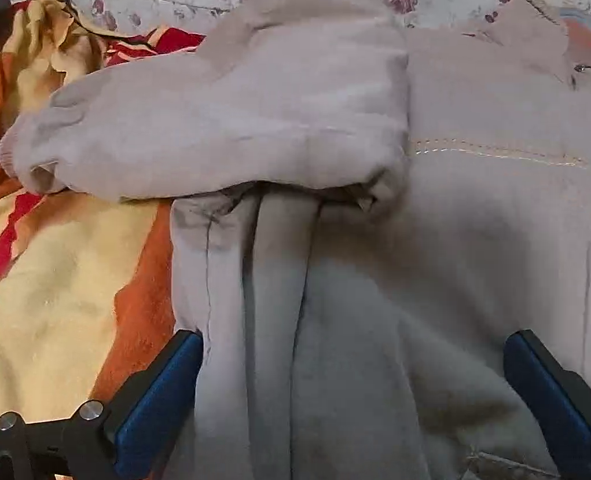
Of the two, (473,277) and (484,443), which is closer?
(484,443)

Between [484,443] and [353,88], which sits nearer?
[484,443]

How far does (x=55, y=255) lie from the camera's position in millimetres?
137

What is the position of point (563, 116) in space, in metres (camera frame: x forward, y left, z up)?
(0.162, -0.160, 0.077)

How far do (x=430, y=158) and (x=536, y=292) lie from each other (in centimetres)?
7.9

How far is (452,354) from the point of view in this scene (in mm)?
90

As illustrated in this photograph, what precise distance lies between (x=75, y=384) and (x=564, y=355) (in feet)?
0.544

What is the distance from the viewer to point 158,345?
0.111 meters

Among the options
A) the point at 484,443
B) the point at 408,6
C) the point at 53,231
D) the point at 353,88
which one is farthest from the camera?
the point at 408,6

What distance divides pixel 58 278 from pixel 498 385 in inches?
6.74

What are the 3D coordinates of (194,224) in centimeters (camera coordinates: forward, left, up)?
(12.3, 3.6, 0.5)

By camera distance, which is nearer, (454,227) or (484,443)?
(484,443)

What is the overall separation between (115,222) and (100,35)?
13.47 inches

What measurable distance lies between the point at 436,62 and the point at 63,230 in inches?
9.85

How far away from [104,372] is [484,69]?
274 mm

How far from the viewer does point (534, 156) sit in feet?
0.464

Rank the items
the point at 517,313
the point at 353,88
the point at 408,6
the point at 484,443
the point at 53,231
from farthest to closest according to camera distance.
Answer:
the point at 408,6, the point at 53,231, the point at 353,88, the point at 517,313, the point at 484,443

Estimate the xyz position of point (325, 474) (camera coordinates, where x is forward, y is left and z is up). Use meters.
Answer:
(0.075, -0.005, -0.059)

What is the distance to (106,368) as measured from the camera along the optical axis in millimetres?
106

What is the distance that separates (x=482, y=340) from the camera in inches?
3.67

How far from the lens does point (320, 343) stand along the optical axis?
97 mm

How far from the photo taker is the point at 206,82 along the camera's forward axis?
7.22 inches

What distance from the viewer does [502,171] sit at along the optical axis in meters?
0.137
